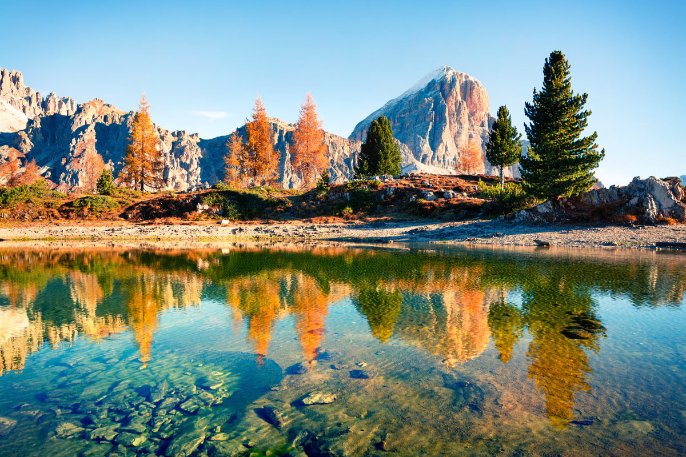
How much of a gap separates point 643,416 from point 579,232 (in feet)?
83.9

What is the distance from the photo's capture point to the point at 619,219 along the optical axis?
26.4 meters

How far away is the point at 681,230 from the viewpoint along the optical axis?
2348 cm

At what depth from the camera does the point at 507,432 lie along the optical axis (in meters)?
3.86

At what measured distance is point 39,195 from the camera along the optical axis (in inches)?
1715

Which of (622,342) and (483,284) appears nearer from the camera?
(622,342)

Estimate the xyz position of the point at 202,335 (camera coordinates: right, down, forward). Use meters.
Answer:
(-3.01, 2.30, 7.36)

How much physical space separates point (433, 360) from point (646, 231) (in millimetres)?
27040

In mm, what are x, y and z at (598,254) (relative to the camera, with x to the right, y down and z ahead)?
(14103, 1434, 18922)

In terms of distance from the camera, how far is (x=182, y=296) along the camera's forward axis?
1088cm

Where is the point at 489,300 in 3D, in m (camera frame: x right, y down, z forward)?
(4.17, 2.06, 9.77)

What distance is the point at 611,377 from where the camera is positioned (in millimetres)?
5113

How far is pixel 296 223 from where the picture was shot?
40.0 meters

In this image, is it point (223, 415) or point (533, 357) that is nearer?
point (223, 415)

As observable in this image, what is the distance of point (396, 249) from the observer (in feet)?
76.9

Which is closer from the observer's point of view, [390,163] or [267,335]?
[267,335]

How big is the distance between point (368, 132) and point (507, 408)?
66.8 meters

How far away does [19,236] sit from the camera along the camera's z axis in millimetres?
32844

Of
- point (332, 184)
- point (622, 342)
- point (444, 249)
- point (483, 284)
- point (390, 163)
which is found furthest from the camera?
point (390, 163)

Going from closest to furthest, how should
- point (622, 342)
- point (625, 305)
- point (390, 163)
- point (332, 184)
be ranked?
point (622, 342) < point (625, 305) < point (332, 184) < point (390, 163)

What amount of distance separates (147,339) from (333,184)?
47.1m

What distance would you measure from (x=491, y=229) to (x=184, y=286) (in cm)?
2596

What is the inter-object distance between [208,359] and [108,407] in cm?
170
